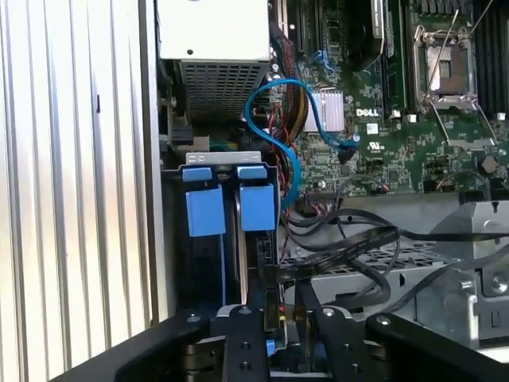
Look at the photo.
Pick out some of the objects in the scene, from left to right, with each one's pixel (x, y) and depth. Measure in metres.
silver heatsink: [329, 103], 0.330 m
green motherboard: [402, 146], 0.353 m
metal CPU socket: [448, 72], 0.360 m

